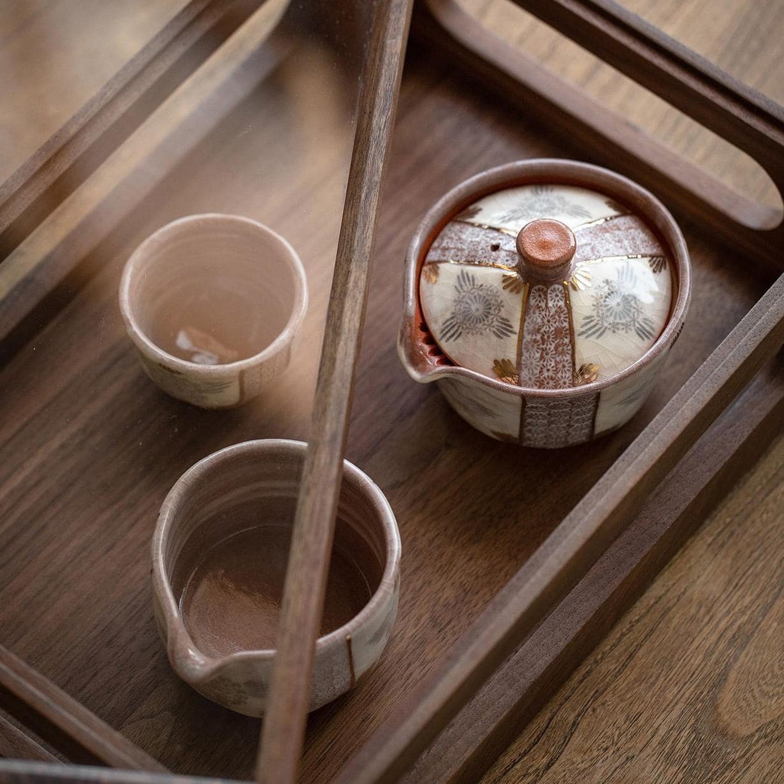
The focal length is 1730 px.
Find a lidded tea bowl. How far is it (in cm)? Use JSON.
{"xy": [545, 300], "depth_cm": 56.6}
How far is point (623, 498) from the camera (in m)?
0.504
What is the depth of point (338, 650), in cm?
51.4
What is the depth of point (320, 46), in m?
0.632
